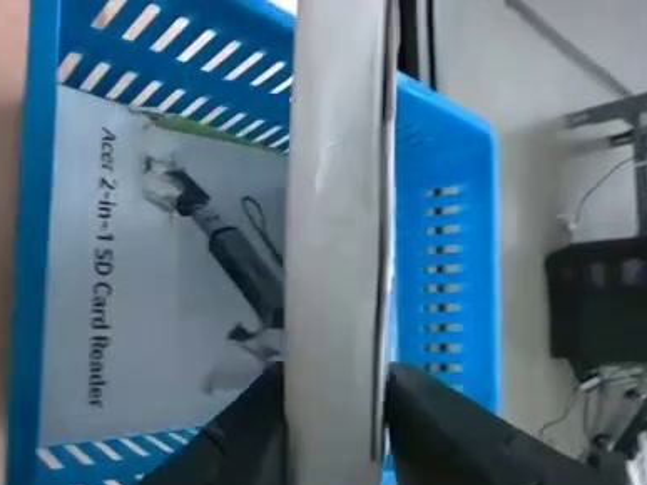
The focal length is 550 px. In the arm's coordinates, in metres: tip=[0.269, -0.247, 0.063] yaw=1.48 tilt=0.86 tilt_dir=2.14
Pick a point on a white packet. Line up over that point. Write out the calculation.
White packet: at (336, 251)
Where the gripper would land: (192, 381)
Gap right in the picture ≈ -0.025 m, after correcting for the viewing angle (in raw pixels, the point is right of the landing spot)
Gap up in the picture ≈ 0.022 m
Picture right, in the arm's axes = (cos(yaw), sin(yaw)) = (cos(1.48), sin(1.48)) = (0.091, 0.996)
Picture up, in the arm's axes = (-sin(yaw), cos(yaw)) = (-0.996, 0.091)
Move = gap right * picture right + gap up * picture up = -0.025 * (0.091, 0.996) + 0.022 * (-0.996, 0.091) = (-0.024, -0.023) m
New position = tip + move = (0.269, -0.247) + (-0.024, -0.023) = (0.245, -0.270) m
Distance to move = sqrt((-0.024)^2 + (-0.023)^2) = 0.033 m
Lined up before moving (within 0.02 m)? 0.033 >= 0.02, so no
